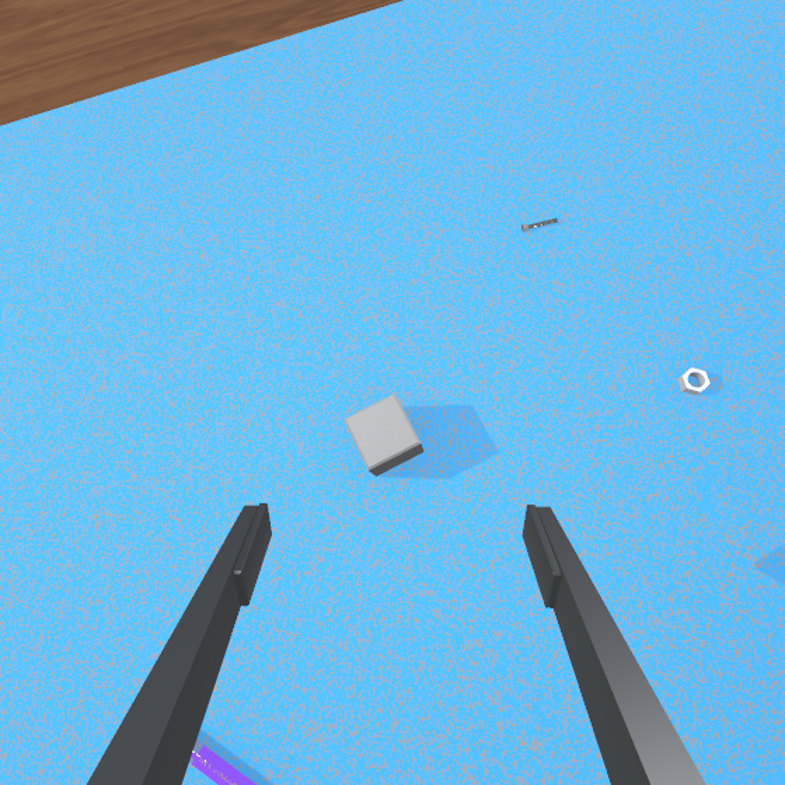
**Question:** How far must the jaws travel forward to reach the level of the bolt?
**Answer:** Moving straight along its axis, the tool tip reaches the level of the bolt after 216 millimetres.

**Question:** How far must I translate sideways so my jaws align with the nut?
**Answer:** The left/right gap between the gripper fingers and the nut measures 171 millimetres right.

**Question:** how far the cube from gripper fingers
**Answer:** Right now, the cube is 113 millimetres from the gripper tips.

**Question:** So how far away from us is the nut in this picture?
**Answer:** The nut has a depth from the camera of 272 millimetres.

**Question:** Which of point (x=330, y=283) or point (x=83, y=690) is nearest the gripper's fingertips?
**Answer:** Comparing point (x=330, y=283) with point (x=83, y=690), the fingertips are nearer to point (x=330, y=283).

